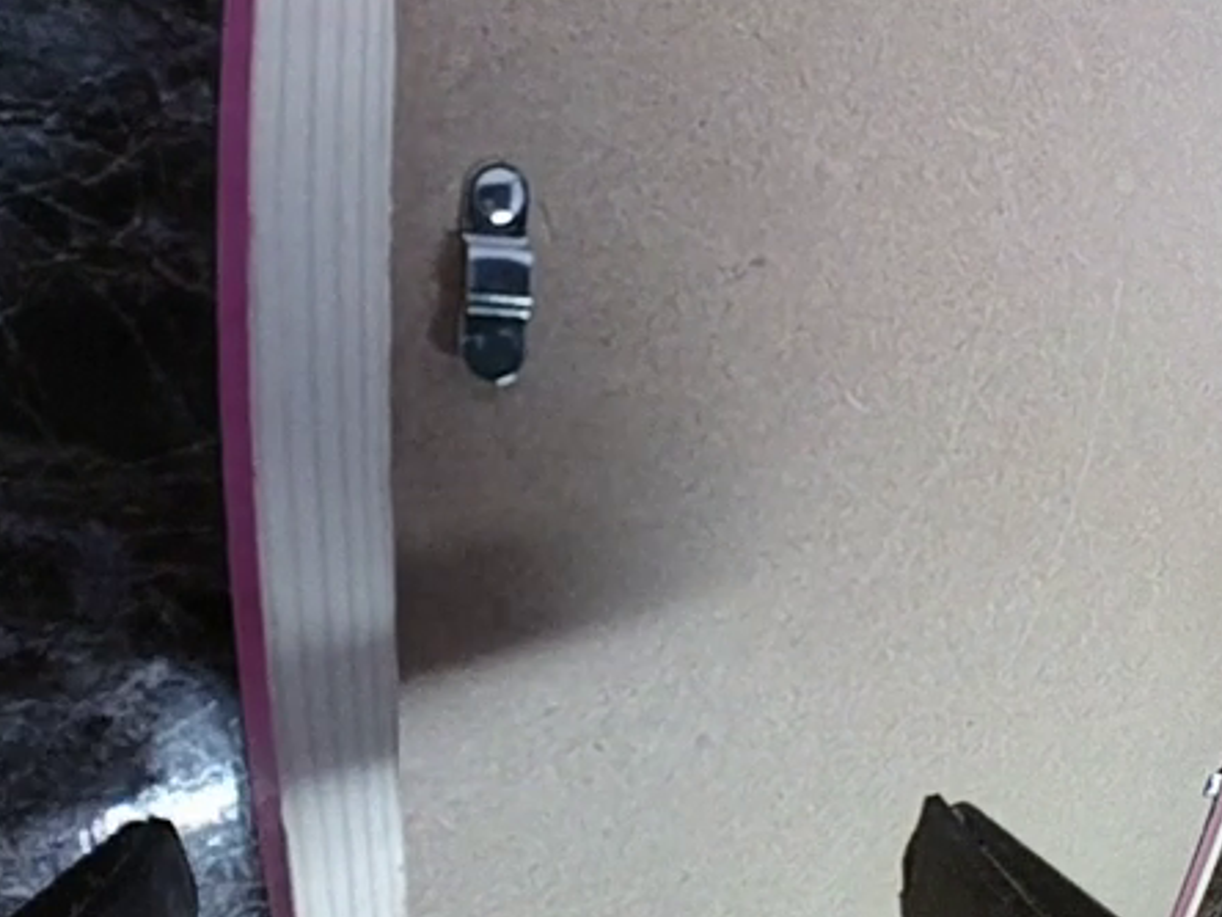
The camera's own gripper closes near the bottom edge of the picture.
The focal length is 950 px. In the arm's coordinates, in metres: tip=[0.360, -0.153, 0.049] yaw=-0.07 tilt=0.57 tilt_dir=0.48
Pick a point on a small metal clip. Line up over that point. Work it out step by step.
Small metal clip: pixel (494, 205)
Going straight down, the gripper lands at: (458, 774)
Offset right in the picture ≈ 0.006 m
Offset up in the picture ≈ 0.071 m
Picture right, in the arm's axes = (cos(yaw), sin(yaw)) = (cos(-0.07), sin(-0.07)) = (0.998, -0.070)
Picture up, in the arm's axes = (-sin(yaw), cos(yaw)) = (0.070, 0.998)
Move = offset right * picture right + offset up * picture up = 0.006 * (0.998, -0.070) + 0.071 * (0.070, 0.998) = (0.011, 0.070) m
New position = tip + move = (0.360, -0.153) + (0.011, 0.070) = (0.371, -0.083) m
Length of the move = sqrt(0.011^2 + 0.070^2) = 0.071 m
Lined up to begin with (within 0.02 m)? 0.071 >= 0.02, so no
